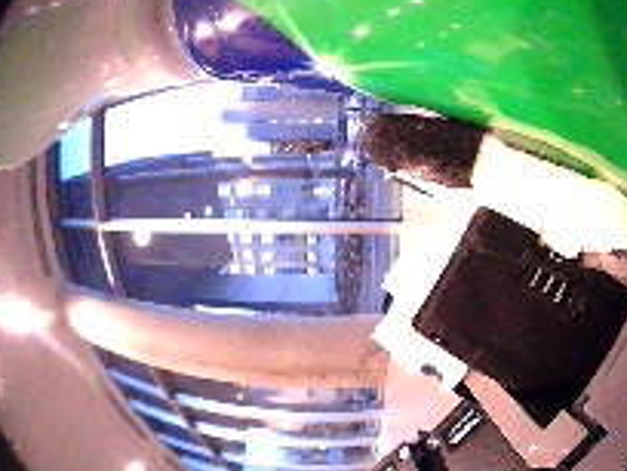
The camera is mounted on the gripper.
- What's the camera depth reading for point 315,377, in metres?
- 1.61m, roughly.
- Kindly provide the distance between point 259,330 and point 241,346. Report lengths in metres.
- ~0.18m
- Kindly provide the distance between point 213,318 and point 361,383. Report lengths in metres.
- It's about 1.29m.
- How far does the camera sit from point 232,324, in metres?
- That's 1.83m.
- Depth of point 213,318 from the viewer, in metres?
- It's 1.90m away.
- depth of point 333,383
Report lengths in metres.
- Point 333,383 sits about 1.60m away.
- depth of point 259,330
Report lengths in metres.
- Around 1.76m.
- Could you estimate how far point 361,383 is from the camera, in metres?
- Roughly 1.59m from the viewpoint.
